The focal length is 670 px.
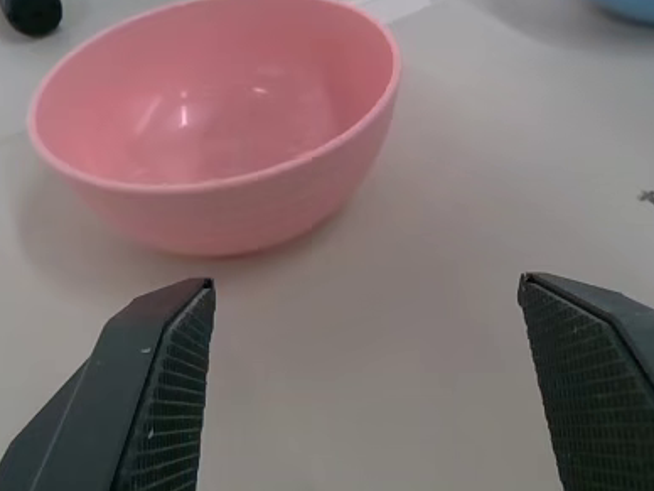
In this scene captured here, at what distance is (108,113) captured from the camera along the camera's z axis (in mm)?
275

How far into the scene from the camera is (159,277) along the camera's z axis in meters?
0.244

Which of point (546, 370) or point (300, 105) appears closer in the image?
point (546, 370)

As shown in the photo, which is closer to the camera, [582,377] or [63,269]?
[582,377]

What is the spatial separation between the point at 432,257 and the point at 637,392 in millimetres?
168

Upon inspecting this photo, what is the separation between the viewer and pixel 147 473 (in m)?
0.065

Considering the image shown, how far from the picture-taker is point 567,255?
230 millimetres

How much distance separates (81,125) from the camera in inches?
10.20

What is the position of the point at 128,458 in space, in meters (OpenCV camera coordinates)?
(-0.018, 0.020, 0.061)

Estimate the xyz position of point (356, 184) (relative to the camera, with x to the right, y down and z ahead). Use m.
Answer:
(0.011, -0.022, 0.238)

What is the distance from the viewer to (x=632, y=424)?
7.0 centimetres

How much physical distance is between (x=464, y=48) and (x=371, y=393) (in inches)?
8.43

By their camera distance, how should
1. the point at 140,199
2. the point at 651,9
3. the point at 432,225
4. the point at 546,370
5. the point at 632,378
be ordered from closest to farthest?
the point at 632,378 < the point at 546,370 < the point at 140,199 < the point at 432,225 < the point at 651,9

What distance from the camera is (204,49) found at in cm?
29.6

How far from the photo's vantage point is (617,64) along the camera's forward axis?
12.30 inches

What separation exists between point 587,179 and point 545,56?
3.84 inches

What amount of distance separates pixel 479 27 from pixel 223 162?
0.169 m

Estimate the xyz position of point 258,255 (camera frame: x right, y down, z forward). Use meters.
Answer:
(-0.025, 0.004, 0.246)

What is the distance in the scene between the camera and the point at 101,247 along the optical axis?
0.262 meters

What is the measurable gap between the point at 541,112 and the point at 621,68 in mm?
52

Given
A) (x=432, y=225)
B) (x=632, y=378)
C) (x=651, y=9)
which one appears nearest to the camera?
(x=632, y=378)

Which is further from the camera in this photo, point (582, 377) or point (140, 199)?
point (140, 199)

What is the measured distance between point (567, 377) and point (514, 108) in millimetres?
229
